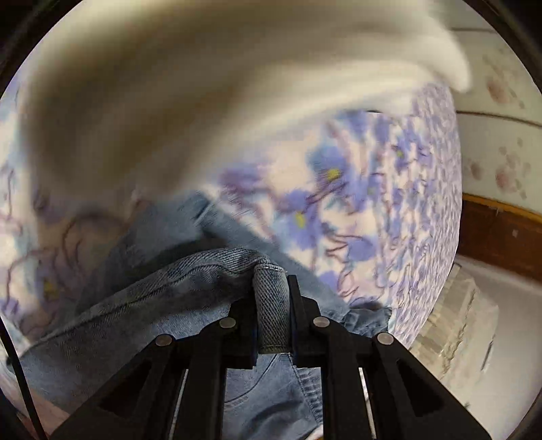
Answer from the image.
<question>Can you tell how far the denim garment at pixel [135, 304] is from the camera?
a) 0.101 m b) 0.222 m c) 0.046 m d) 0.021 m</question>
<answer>a)</answer>
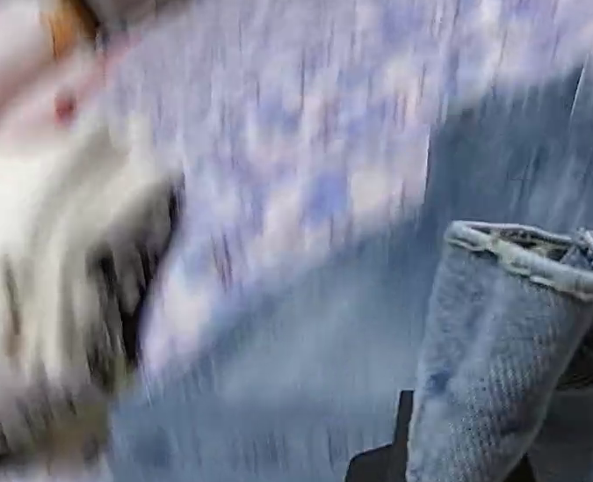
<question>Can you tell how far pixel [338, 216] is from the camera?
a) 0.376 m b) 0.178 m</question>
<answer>a)</answer>
